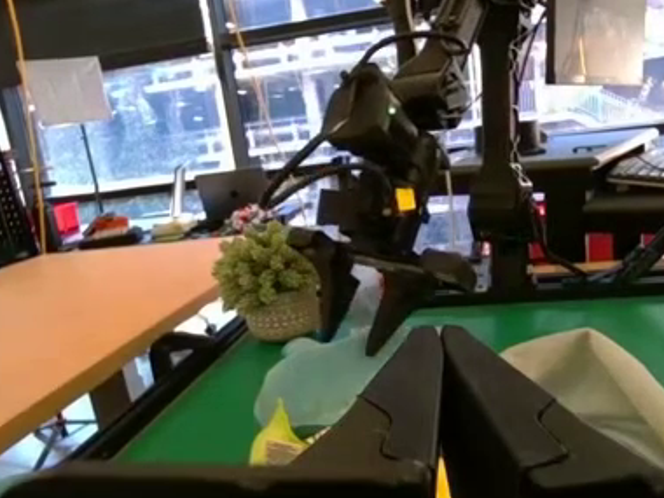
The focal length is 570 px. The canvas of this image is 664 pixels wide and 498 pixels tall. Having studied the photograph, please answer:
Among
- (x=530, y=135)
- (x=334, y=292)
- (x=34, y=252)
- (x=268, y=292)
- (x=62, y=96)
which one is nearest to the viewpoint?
(x=334, y=292)

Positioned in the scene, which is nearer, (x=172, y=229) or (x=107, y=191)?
(x=172, y=229)

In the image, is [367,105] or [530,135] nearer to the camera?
[367,105]

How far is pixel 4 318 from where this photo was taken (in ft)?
3.161

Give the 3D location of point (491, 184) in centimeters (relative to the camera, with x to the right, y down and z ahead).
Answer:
(20.4, -8.2, 70.9)

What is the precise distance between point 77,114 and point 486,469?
398.2cm

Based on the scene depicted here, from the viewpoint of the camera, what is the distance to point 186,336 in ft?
2.302

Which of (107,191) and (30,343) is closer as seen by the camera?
(30,343)

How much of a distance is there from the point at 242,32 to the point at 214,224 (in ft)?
5.371

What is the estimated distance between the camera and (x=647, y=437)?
346 millimetres

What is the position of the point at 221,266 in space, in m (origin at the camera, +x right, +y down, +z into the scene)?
(-0.134, 0.022, 0.705)

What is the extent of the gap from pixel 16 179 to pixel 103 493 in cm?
258.4

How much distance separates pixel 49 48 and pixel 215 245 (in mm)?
3089

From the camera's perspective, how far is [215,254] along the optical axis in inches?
49.48

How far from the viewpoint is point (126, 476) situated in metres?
0.035

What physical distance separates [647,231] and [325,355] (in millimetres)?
740

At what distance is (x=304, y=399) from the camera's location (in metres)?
0.473

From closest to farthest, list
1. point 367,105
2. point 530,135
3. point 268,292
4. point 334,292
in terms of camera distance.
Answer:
point 367,105
point 334,292
point 268,292
point 530,135

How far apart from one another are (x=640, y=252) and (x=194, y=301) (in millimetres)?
658

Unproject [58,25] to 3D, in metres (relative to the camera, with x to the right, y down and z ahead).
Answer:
(-1.719, -1.412, 3.692)

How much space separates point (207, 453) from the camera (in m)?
0.490

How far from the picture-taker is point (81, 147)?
387.5 centimetres

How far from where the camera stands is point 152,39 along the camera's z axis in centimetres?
363.5
